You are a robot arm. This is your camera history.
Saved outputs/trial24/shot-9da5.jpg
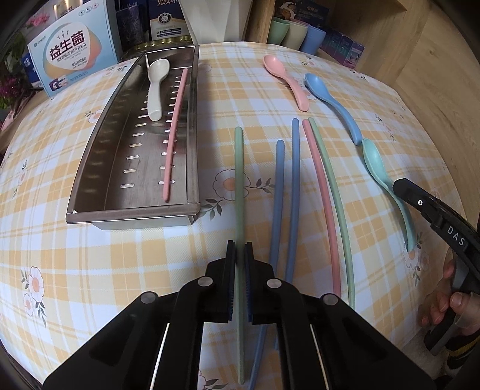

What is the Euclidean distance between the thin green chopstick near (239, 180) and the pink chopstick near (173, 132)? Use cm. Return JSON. {"value_cm": 8.4}
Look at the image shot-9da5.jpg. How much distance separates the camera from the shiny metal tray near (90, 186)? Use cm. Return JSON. {"value_cm": 11.0}
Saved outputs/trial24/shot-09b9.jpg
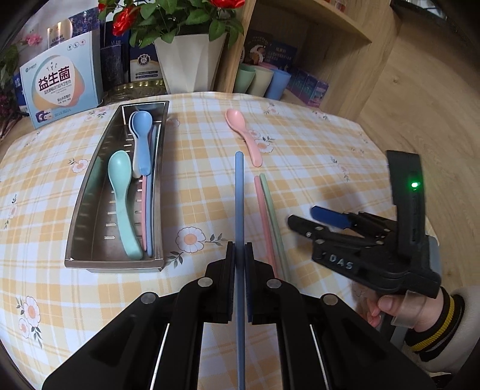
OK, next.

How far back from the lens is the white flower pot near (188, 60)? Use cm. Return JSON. {"value_cm": 30.3}
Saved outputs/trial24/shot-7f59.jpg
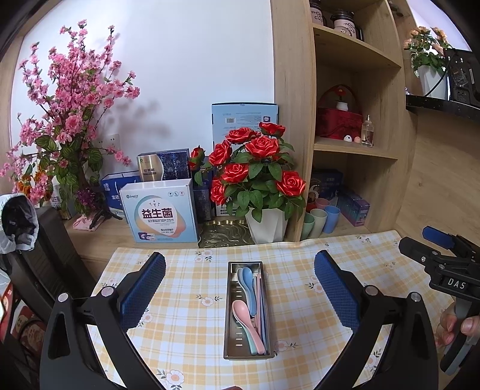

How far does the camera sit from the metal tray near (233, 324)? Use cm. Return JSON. {"value_cm": 36.0}
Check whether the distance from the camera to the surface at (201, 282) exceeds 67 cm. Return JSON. {"value": false}
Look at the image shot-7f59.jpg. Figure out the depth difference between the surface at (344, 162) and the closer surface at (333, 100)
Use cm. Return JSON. {"value_cm": 18.1}
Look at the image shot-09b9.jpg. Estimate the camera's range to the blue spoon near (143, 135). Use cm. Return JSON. {"value_cm": 23.8}
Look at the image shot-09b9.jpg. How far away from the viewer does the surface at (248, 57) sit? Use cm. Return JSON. {"value_cm": 48.8}
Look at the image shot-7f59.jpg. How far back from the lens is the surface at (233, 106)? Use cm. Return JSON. {"value_cm": 67.0}
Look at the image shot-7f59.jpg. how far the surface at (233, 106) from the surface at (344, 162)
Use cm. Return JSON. {"value_cm": 63.8}
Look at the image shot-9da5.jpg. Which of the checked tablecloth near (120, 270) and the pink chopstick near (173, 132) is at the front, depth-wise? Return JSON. {"value": "checked tablecloth"}
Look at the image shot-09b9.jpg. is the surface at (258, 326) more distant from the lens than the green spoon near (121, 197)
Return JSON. {"value": false}
